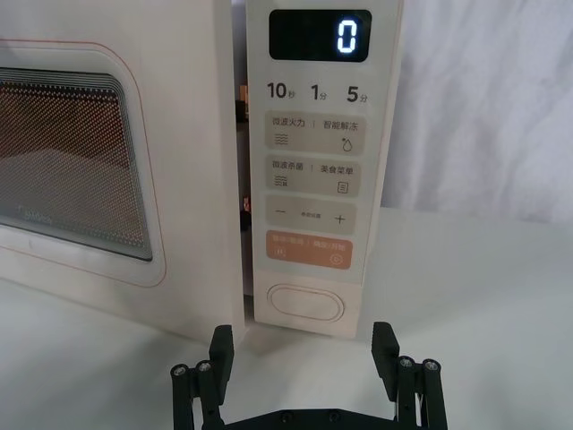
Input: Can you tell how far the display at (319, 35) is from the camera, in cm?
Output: ~18.1 cm
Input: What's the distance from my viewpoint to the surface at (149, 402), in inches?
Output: ~9.2 in
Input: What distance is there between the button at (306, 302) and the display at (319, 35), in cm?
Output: ~17.6 cm
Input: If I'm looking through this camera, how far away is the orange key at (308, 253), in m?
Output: ~0.241 m
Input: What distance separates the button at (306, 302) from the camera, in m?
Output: ~0.261 m
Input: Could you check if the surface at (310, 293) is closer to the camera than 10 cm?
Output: no
